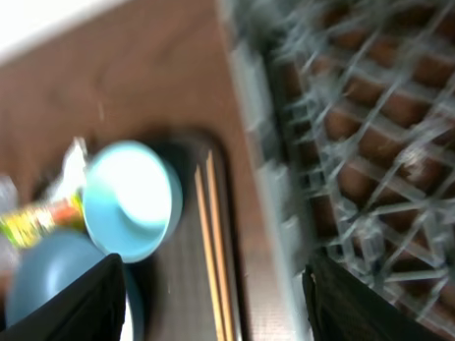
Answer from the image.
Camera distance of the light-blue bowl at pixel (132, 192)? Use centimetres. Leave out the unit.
38.7

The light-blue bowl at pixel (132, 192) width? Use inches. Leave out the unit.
4.7

